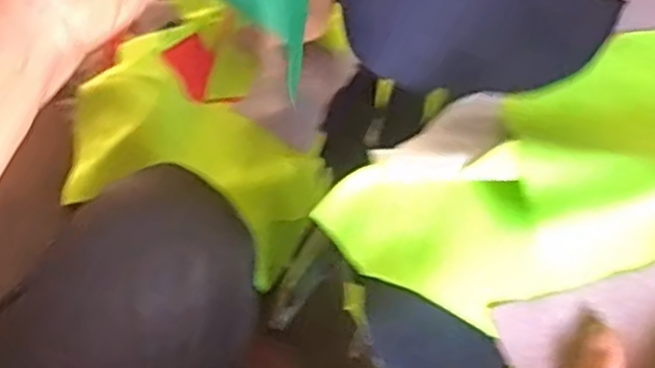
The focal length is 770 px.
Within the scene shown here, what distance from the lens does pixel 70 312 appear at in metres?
0.432

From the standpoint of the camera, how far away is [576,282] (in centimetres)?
42.5

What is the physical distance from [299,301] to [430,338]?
0.401 metres

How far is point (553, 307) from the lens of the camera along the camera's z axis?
42.8cm

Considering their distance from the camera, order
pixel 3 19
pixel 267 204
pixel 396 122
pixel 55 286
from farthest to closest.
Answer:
pixel 267 204, pixel 396 122, pixel 55 286, pixel 3 19

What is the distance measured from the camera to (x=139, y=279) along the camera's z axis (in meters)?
0.445

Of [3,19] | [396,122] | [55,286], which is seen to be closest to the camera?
[3,19]

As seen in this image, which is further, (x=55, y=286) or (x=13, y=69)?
(x=55, y=286)

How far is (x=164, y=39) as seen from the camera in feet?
2.950

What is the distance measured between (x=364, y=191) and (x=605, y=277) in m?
0.137

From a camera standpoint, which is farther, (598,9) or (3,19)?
(598,9)

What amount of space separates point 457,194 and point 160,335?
7.40 inches

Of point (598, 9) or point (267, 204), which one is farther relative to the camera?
point (267, 204)

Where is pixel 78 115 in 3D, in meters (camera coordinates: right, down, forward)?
(-0.277, -0.075, 0.836)

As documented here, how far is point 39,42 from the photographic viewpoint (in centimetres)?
30.9

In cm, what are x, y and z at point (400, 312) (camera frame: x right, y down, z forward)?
(4.1, 7.3, 45.3)

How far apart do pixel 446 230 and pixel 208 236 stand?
0.462 feet

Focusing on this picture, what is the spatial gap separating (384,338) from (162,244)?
141mm

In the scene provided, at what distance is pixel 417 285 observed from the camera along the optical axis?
446 mm

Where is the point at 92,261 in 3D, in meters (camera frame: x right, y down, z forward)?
(-0.136, 0.045, 0.439)

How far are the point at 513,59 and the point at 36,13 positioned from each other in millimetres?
295

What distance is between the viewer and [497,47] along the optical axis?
0.481 metres

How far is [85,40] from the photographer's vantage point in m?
0.319
